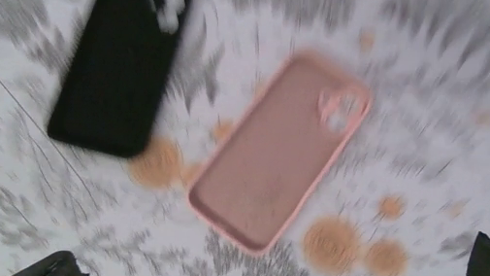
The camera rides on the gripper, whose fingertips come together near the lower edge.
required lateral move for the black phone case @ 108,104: Left.
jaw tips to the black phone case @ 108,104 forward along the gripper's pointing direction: 21.8 cm.
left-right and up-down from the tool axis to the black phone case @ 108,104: 13.7 cm to the left / 5.2 cm down.
